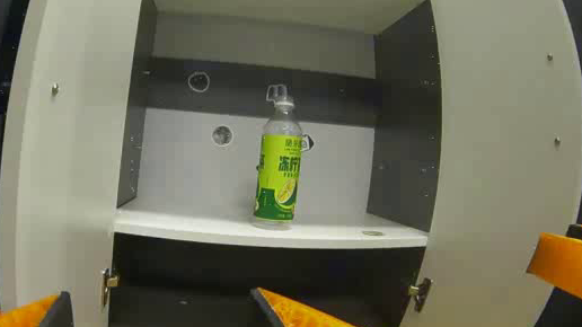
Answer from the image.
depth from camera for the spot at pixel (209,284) Around 67.8 cm
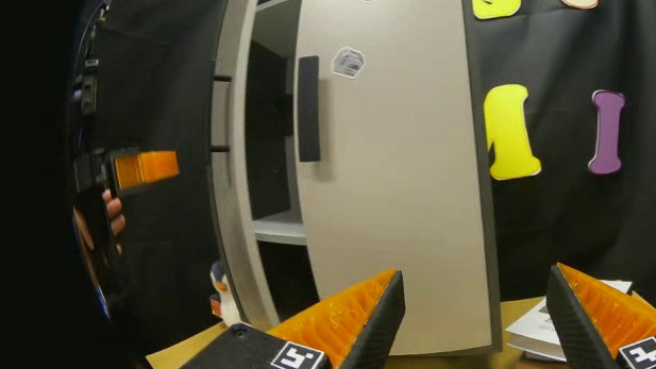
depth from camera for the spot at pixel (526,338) Around 34.9 cm
